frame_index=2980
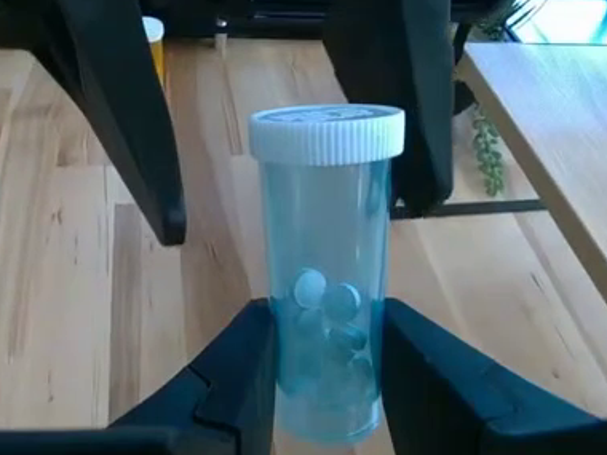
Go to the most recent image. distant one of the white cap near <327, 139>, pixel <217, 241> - Pixel <217, 241>.
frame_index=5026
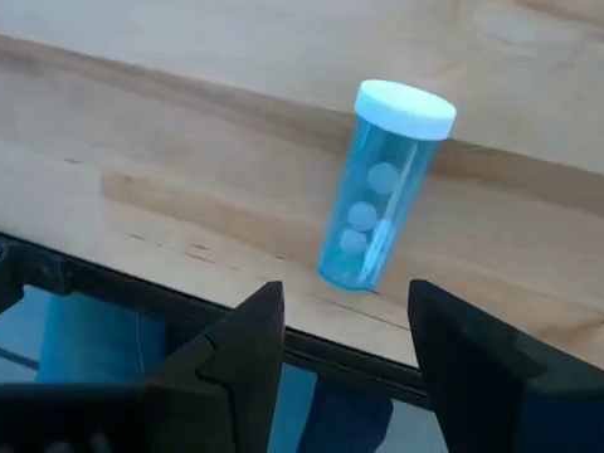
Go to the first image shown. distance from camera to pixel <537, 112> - 26.2cm.
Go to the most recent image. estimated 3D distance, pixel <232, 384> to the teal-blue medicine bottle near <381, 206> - 8.1cm.
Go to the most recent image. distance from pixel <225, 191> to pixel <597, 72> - 12.1cm.
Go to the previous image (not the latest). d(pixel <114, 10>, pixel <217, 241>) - 27.2cm.
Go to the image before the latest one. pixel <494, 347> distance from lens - 34.3cm.
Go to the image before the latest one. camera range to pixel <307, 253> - 9.2cm.
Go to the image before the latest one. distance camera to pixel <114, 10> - 9.3cm.
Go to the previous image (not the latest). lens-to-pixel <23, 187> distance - 36.1cm.
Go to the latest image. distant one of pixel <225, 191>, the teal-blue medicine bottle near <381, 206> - Pixel <225, 191>.
